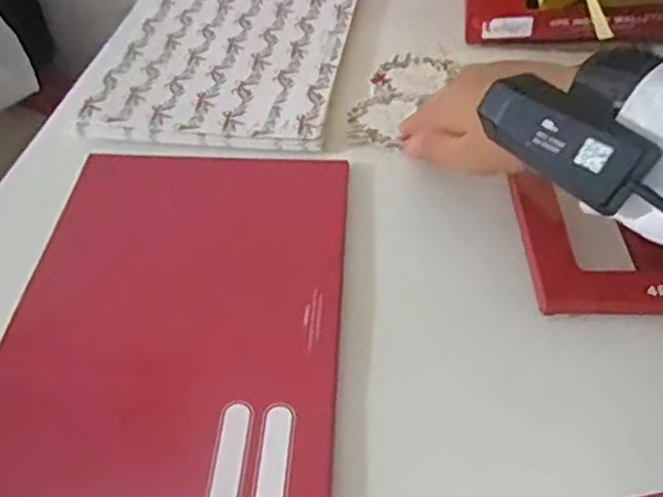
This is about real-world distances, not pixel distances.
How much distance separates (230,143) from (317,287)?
14.1 centimetres

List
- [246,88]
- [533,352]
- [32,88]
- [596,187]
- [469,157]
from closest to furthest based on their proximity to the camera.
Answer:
[596,187] → [533,352] → [469,157] → [246,88] → [32,88]

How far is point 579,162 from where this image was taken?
28.6 cm

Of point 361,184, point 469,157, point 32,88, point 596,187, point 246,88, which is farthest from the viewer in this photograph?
point 32,88

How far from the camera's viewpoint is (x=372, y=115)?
0.486 meters

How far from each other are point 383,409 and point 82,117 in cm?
29.7

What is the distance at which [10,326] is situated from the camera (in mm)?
362

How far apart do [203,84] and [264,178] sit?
0.109m

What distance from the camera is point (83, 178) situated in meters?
0.439

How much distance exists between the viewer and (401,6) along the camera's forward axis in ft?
1.981

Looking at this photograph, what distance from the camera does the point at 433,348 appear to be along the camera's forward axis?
35.4 centimetres

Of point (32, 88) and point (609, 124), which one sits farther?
point (32, 88)

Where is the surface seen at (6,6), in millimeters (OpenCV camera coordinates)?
(-367, -273, 754)

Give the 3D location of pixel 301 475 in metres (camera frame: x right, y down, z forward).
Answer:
(-0.013, 0.099, 0.294)

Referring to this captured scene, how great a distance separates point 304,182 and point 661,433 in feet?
0.799

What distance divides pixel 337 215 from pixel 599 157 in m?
0.169

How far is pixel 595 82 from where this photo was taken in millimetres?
321

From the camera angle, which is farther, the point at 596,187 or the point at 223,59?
the point at 223,59

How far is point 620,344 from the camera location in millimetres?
350

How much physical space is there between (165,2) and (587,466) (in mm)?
494

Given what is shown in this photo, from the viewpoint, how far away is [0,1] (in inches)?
29.52

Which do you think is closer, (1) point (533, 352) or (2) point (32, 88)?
(1) point (533, 352)

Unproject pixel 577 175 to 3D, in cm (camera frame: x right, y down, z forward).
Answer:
(10.1, -3.0, 28.9)
